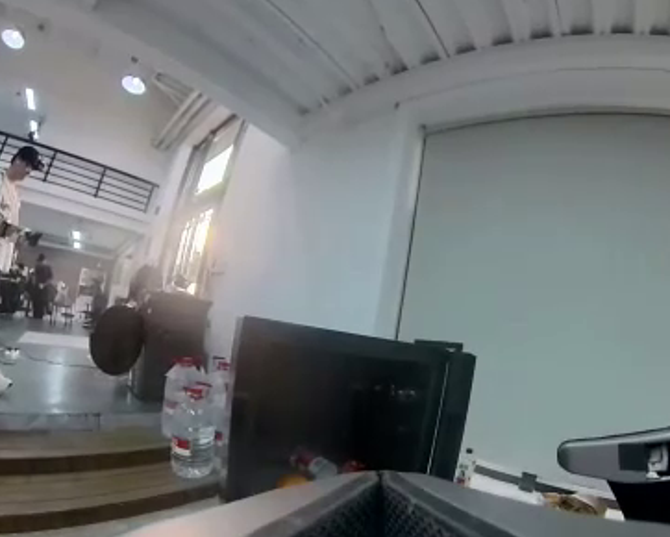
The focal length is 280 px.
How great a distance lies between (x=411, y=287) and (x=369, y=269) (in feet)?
1.040

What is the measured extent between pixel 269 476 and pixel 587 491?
1562 millimetres

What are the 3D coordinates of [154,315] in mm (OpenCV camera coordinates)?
(-1447, 314, 2082)

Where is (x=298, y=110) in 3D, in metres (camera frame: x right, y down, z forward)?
(-0.378, -1.567, 2.739)

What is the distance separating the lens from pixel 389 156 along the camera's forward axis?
6.535ft

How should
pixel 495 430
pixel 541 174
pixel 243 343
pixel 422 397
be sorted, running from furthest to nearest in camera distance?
1. pixel 541 174
2. pixel 495 430
3. pixel 422 397
4. pixel 243 343

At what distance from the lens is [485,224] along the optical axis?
5.323 feet

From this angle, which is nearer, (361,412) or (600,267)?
(361,412)

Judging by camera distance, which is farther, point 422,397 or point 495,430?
point 495,430

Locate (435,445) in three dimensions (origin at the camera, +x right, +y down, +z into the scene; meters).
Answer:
(0.191, 0.338, 0.444)

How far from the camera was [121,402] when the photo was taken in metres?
1.815

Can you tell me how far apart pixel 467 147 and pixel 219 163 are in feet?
15.134

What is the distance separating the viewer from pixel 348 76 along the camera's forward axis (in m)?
2.234

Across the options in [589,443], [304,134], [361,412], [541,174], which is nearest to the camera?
[589,443]

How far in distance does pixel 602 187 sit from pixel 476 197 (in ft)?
2.556

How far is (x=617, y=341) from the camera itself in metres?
0.958

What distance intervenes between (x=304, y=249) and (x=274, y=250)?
38.3cm

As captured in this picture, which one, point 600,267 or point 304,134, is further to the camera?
point 304,134

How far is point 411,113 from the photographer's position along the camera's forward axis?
6.774 feet

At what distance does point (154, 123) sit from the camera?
5849 millimetres

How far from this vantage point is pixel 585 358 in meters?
1.040

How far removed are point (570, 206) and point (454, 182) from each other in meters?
0.779

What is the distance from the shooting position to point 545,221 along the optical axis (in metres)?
1.391
